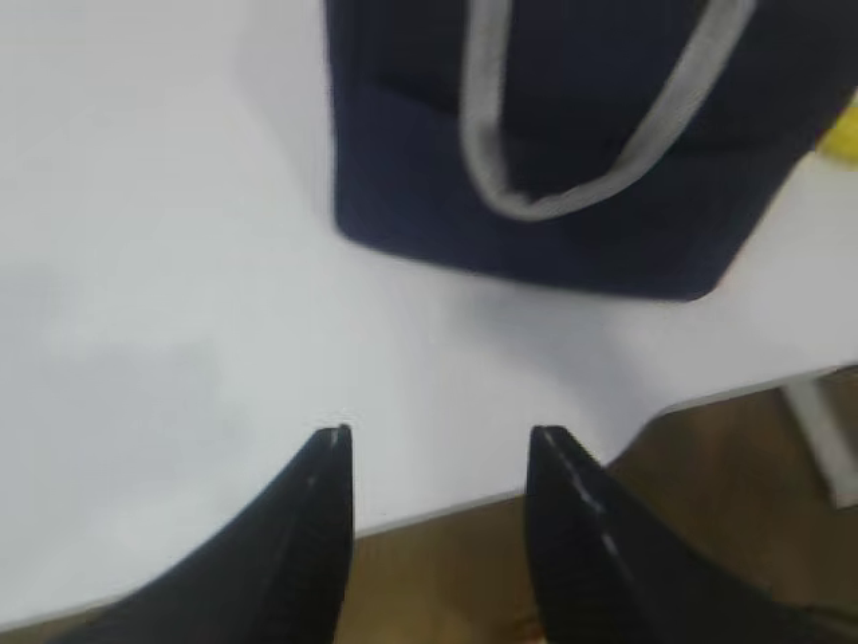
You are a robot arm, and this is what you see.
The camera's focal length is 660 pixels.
### Does the hand's line of travel pass the bag at column 573, row 144 at a distance of 32 millimetres or less? Write 1 for yes and 0 for no.
0

### Does the hand's line of travel pass the grey webbing handle at column 695, row 79 at a distance of 40 millimetres or less? Write 1 for yes and 0 for no.
0

### how much further does the gripper need to advance to be level with the bag at column 573, row 144
(in millimeters) No need to be exact.
Approximately 134 millimetres.

